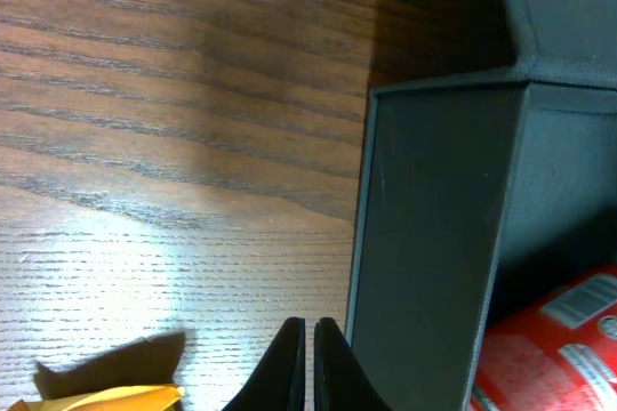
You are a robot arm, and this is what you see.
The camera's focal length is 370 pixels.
Operator: How far does the arm still need to advance before the fingertips are even with the red can? [m]
Robot: Approx. 0.037 meters
Operator: What lateral correction lines the TCP up with the red can? [m]
Robot: Right: 0.110 meters
